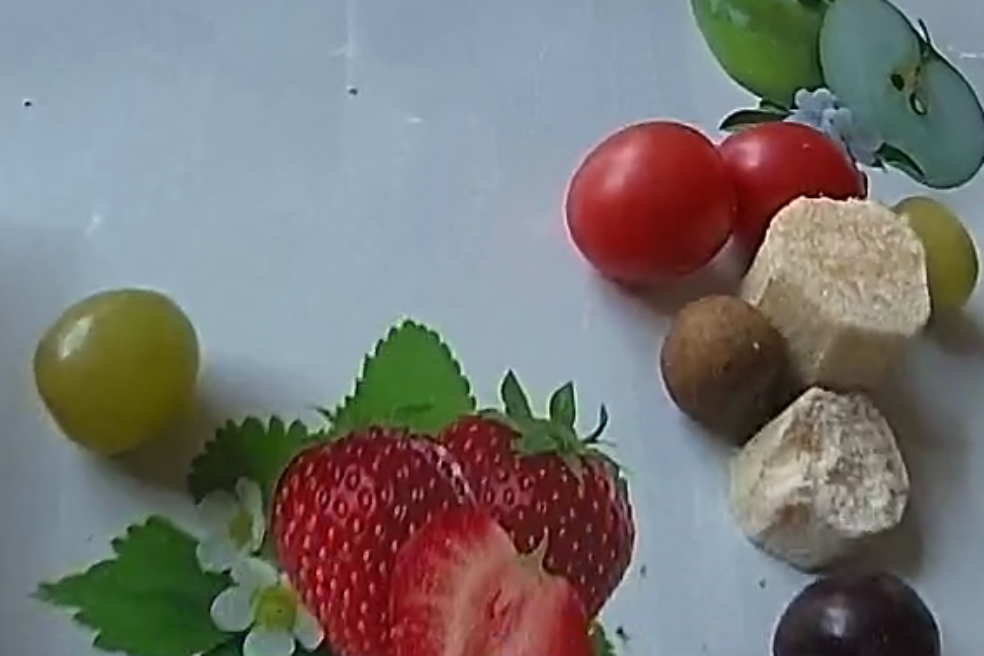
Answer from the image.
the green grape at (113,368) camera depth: 15.7cm
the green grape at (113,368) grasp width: 2.5cm
